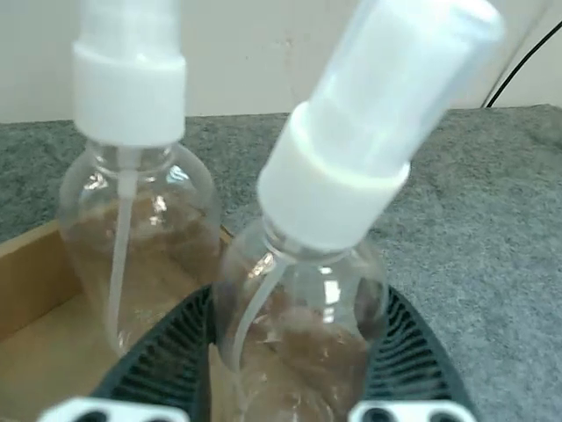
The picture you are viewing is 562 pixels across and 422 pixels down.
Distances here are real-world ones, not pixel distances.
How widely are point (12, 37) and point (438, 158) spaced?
279mm

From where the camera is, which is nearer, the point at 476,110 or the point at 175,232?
the point at 175,232

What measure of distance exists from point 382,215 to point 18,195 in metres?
0.20

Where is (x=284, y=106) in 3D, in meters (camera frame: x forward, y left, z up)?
(0.301, 0.005, 0.079)

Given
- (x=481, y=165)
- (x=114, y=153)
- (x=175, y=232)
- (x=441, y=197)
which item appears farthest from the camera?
(x=481, y=165)

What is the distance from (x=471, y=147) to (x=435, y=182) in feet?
0.21

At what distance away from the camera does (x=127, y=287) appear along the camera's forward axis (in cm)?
11.7

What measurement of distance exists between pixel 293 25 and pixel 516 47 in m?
0.20

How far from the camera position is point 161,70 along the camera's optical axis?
0.08 m

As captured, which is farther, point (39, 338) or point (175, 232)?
point (39, 338)

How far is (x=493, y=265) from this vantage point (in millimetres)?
222

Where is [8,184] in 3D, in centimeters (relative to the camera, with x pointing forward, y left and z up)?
(21.4, 15.3, 1.5)

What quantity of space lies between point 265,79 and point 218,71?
0.112 ft

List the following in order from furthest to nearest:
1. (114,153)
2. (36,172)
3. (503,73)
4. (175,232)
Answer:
(503,73), (36,172), (175,232), (114,153)

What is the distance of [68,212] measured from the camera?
0.327 ft

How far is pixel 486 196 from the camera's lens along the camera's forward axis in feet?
0.87

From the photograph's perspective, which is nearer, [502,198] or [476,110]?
[502,198]

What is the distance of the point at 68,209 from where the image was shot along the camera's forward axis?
99mm

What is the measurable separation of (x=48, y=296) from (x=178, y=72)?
0.12 m

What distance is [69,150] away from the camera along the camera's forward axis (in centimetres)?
23.9

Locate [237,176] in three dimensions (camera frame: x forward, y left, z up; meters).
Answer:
(0.244, 0.033, 0.022)

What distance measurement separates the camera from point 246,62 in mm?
269

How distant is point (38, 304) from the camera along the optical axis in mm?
157
